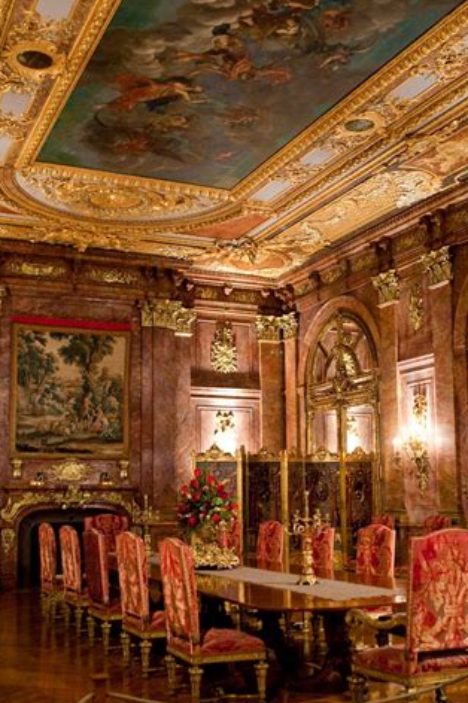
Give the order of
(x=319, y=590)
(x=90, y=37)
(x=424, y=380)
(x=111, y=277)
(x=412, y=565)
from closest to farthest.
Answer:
1. (x=412, y=565)
2. (x=319, y=590)
3. (x=90, y=37)
4. (x=424, y=380)
5. (x=111, y=277)

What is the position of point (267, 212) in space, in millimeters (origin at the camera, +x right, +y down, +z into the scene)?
(494, -2039, 12353)

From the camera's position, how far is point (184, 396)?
14.7m

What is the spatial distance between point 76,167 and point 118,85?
2.34 metres

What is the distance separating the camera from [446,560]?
15.7 feet

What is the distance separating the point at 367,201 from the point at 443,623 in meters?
8.09

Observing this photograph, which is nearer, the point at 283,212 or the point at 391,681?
the point at 391,681

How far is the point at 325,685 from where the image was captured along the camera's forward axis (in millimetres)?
5974

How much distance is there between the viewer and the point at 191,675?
552 cm

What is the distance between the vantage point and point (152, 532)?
1395 cm

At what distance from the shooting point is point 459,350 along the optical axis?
11233 mm

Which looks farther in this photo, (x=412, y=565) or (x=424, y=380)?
(x=424, y=380)

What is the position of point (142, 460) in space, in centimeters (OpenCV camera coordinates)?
(-155, 186, 1419)

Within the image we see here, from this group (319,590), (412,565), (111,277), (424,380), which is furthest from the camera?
(111,277)

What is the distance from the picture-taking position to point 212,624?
7.51m

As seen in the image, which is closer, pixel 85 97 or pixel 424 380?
pixel 85 97

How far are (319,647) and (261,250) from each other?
802cm

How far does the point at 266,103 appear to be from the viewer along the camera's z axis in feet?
29.1

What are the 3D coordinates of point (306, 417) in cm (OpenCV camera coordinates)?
(132, 121, 1523)

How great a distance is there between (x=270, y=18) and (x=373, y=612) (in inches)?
194

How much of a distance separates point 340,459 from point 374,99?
615 centimetres

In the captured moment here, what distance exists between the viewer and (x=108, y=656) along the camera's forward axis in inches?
284

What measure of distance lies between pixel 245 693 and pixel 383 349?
787cm
